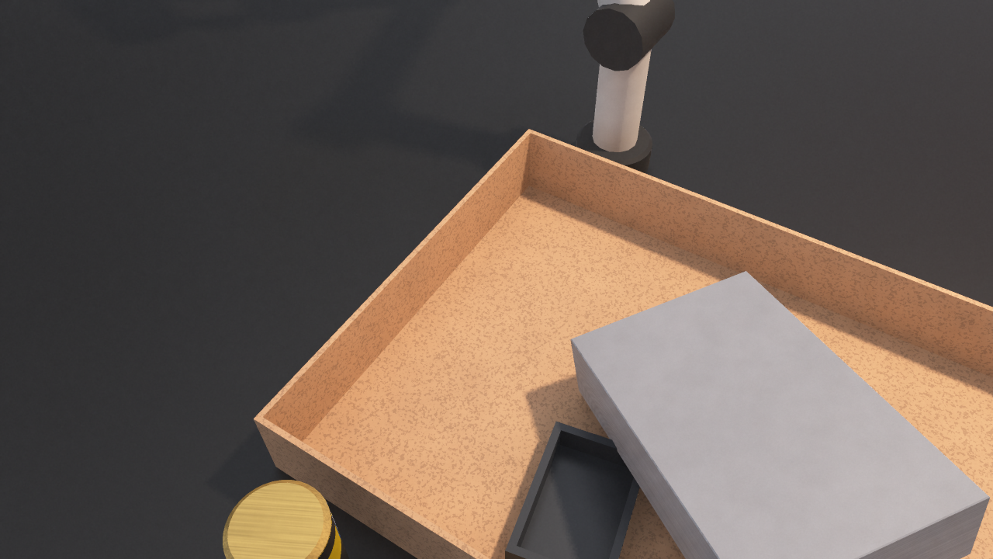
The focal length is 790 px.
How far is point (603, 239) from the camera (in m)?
0.802
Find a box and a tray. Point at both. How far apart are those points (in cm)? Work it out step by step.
Box: at (767, 436), depth ~ 53.1 cm
Tray: at (576, 501), depth ~ 61.4 cm
Gap in the image plane ~ 13.8 cm
Depth gap = 61.4 - 53.1 = 8.3 cm
Straight-line distance = sqrt(gap in the image plane**2 + depth gap**2) = sqrt(13.8**2 + 8.3**2) = 16.1 cm
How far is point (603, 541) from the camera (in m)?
0.593
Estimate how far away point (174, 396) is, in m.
0.688
